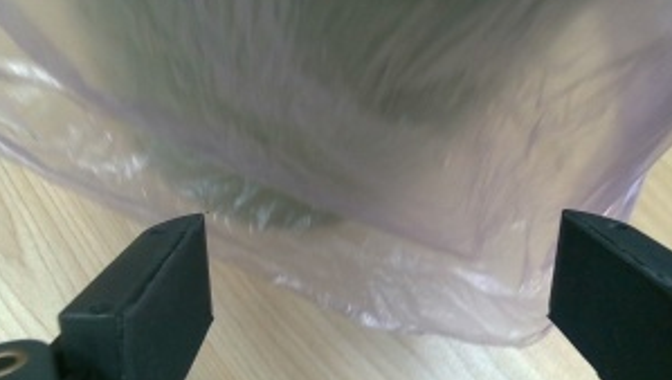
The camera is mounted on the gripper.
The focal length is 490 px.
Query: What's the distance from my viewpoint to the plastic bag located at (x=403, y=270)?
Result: 21.9 centimetres.
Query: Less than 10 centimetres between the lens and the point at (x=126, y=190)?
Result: no
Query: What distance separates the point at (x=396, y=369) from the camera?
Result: Depth: 19.9 centimetres.
